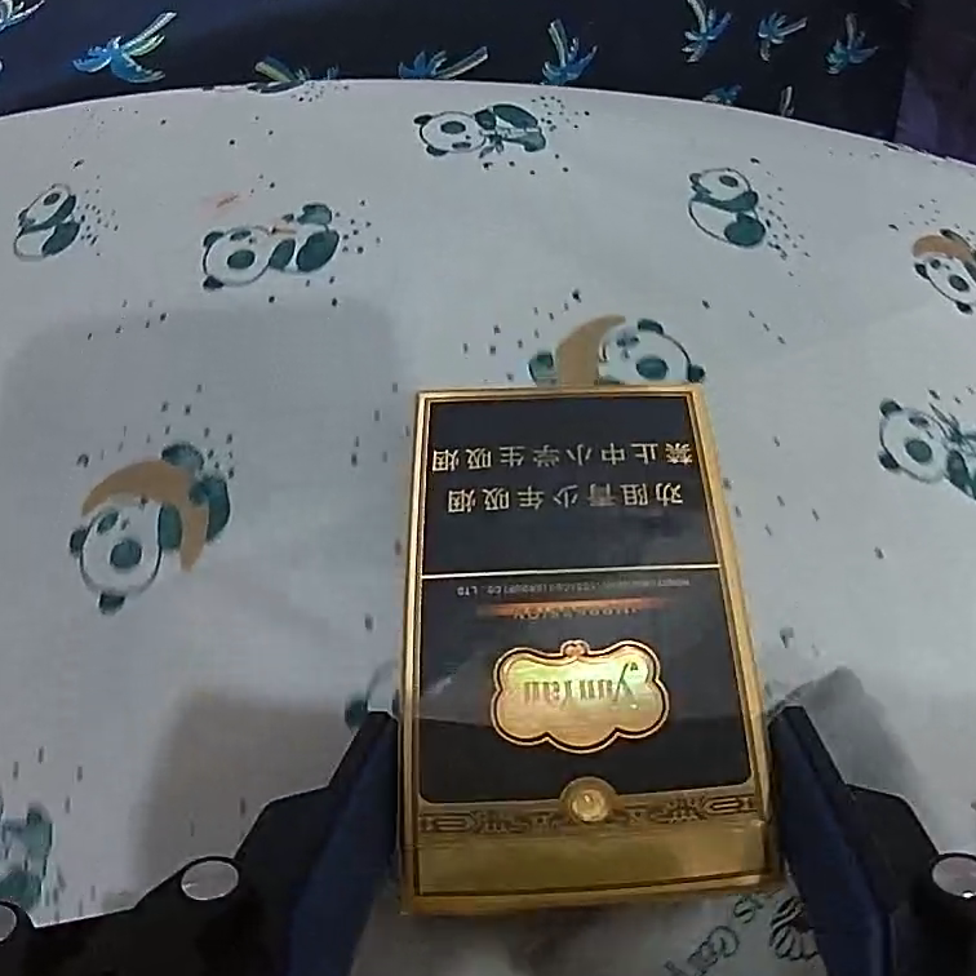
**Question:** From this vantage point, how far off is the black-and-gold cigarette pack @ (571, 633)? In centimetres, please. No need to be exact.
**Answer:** approximately 12 centimetres

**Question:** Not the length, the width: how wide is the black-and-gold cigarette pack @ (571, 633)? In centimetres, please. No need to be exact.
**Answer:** approximately 5 centimetres

